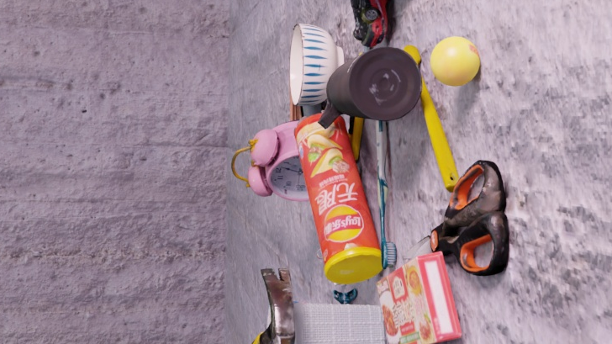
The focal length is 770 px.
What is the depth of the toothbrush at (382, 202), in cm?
86.6
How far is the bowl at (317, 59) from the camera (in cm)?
110.5
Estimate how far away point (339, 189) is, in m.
0.899
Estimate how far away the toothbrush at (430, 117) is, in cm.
72.7
